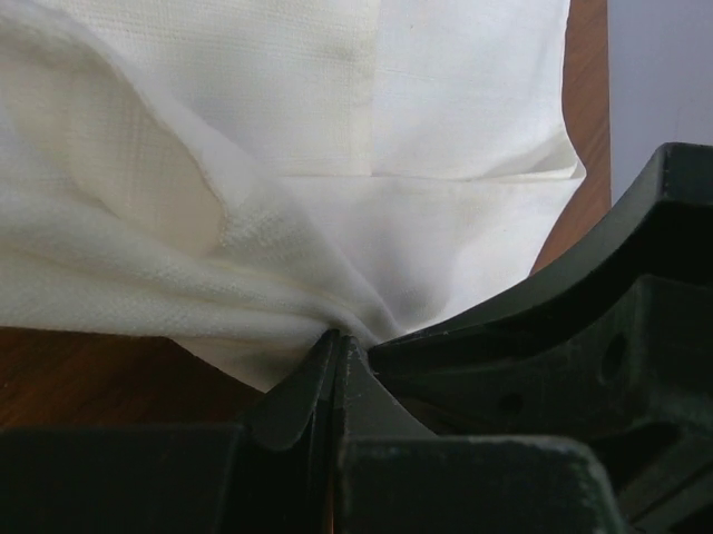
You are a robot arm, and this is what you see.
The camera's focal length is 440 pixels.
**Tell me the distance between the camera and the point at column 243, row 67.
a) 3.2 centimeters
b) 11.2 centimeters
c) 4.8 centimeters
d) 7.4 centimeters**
b)

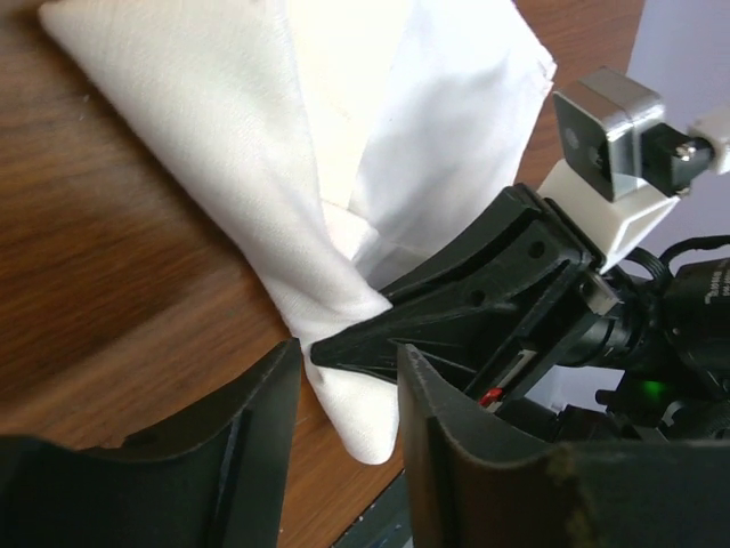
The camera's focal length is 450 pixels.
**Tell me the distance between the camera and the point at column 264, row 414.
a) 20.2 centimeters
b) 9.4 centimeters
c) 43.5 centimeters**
b)

